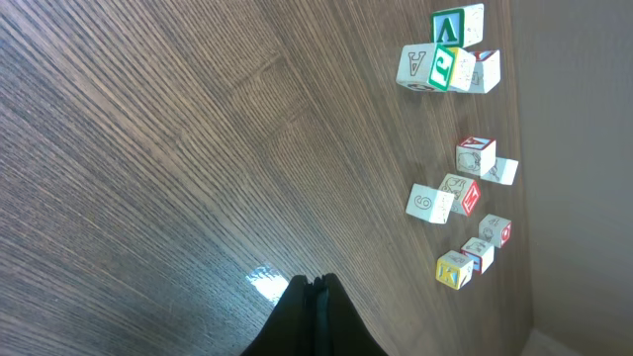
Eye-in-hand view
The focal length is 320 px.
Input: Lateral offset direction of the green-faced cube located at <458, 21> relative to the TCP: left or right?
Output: right
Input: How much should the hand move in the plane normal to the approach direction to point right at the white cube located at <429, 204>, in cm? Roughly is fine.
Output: 10 cm to the right, then 8 cm down
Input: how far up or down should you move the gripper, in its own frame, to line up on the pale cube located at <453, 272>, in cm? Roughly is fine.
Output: 19 cm down
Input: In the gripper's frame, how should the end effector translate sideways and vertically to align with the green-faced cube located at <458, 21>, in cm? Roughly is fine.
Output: 11 cm to the right, then 7 cm up
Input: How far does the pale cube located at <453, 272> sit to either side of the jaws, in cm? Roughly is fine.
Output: 16 cm to the right
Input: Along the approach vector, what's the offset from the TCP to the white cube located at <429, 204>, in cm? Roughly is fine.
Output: 18 cm
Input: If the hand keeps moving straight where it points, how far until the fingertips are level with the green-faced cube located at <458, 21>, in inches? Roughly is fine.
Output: 8 in
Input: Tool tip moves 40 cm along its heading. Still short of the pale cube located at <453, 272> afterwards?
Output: no
